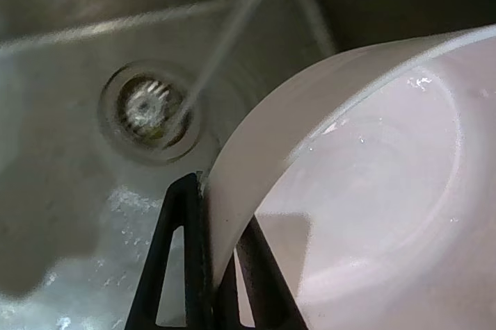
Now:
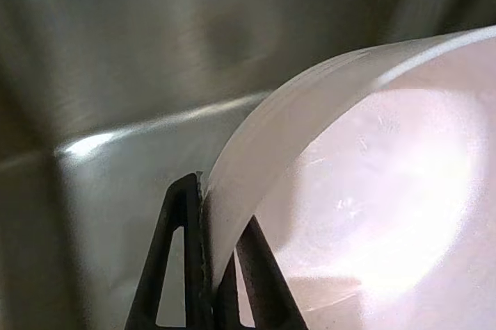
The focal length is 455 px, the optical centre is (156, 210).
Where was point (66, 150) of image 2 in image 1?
out of view
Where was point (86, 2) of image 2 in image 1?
out of view
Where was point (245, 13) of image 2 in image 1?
out of view
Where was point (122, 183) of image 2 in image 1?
out of view
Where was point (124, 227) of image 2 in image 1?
out of view
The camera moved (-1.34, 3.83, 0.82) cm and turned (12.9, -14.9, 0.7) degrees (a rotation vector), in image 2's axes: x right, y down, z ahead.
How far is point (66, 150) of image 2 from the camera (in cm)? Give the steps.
Same point in image 1: out of view, so can't triangulate
Depth by eye ≈ 49.2 cm
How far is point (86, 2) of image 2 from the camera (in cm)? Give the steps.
Same point in image 1: out of view, so can't triangulate
Depth by eye ≈ 34.8 cm
